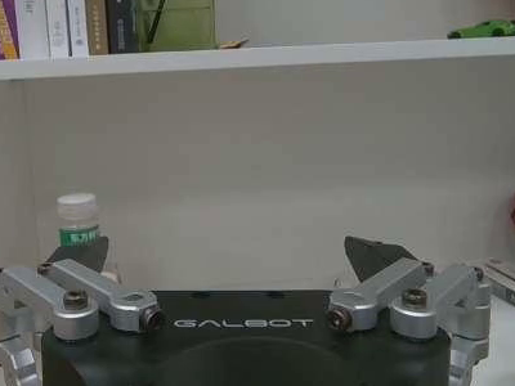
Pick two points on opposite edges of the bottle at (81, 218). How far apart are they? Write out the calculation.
Physical size ≈ 3.4 cm
Opposite edges: (62, 220), (96, 218)
Size in the image = √((96 - 62)² + (220 - 218)²) = 34 px
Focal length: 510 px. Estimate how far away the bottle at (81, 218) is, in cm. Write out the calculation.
Distance = focal length × physical size / size in the image = 510 × 3.4 / 34 = 51.0 cm
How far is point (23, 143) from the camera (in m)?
0.692
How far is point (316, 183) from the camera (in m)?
0.767
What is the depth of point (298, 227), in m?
0.773
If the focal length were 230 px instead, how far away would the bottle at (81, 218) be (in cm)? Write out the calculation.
Distance = focal length × physical size / size in the image = 230 × 3.4 / 34 = 23.0 cm
